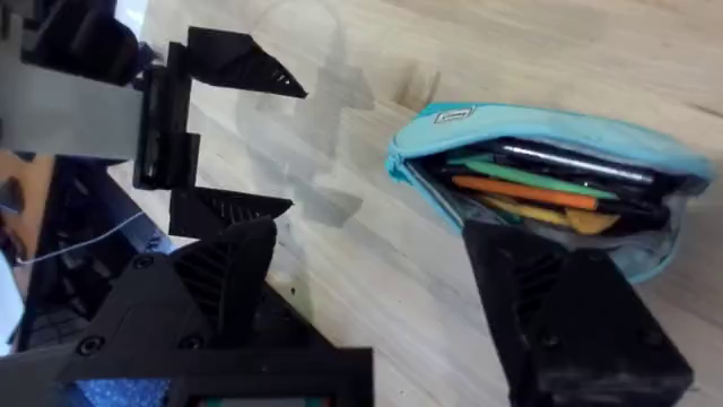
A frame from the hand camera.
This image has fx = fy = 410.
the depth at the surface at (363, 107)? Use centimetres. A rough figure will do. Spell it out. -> Forty-six centimetres
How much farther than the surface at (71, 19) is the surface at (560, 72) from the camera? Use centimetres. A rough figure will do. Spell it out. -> Five centimetres
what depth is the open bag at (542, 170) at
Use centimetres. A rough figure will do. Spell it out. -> Thirty-three centimetres
